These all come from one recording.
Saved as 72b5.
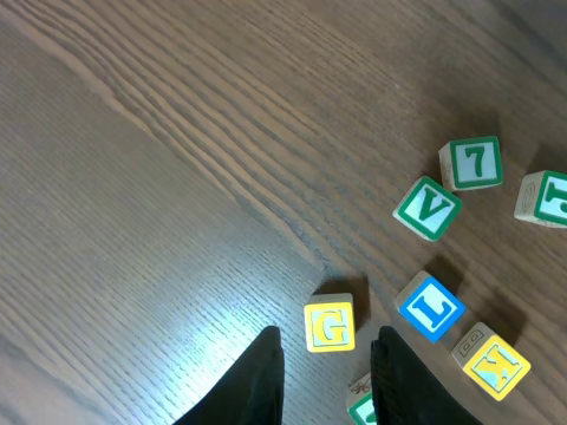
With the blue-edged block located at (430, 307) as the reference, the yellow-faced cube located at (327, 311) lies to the left in the picture.
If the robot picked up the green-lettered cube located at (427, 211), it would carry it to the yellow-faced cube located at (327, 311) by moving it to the left in the frame.
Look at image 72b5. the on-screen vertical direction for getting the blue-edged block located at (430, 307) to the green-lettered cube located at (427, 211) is up
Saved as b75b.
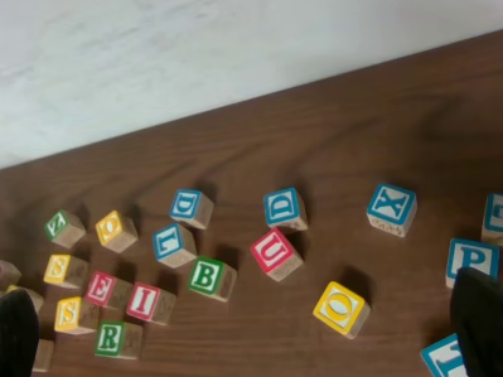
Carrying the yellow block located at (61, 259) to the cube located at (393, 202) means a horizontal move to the right in the frame.
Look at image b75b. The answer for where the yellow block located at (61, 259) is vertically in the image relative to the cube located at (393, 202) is down.
